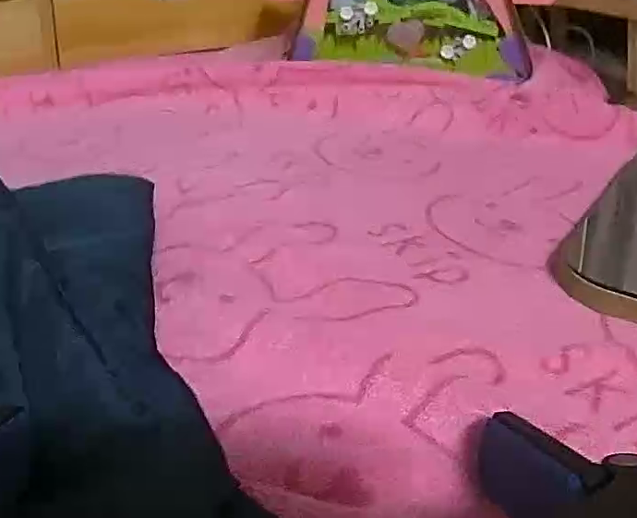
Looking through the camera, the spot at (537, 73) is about forty-seven centimetres away.
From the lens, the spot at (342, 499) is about fifteen centimetres away.
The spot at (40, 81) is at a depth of forty-eight centimetres.
